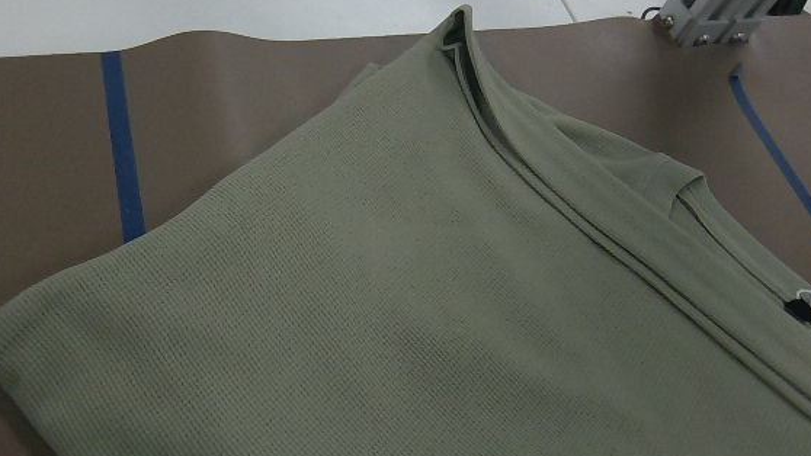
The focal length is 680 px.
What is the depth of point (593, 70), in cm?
44.5
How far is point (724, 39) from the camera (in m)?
0.477
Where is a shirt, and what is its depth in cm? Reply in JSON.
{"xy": [433, 353], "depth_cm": 31.8}
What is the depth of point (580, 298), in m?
0.351
